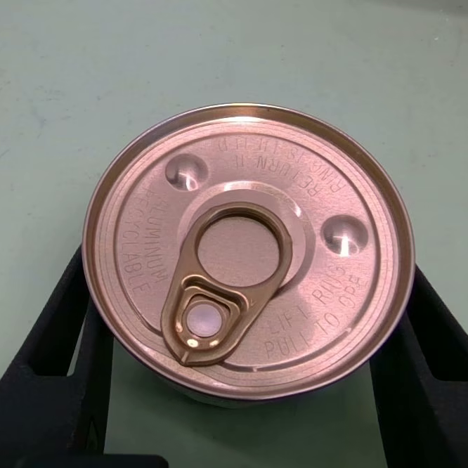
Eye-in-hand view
[request] How much is the width of the can? Measure in mm. Return JSON.
[reply] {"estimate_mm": 66}
[request] I'd like the distance from the camera to the can. Measure in mm. Return JSON.
[reply] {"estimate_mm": 94}
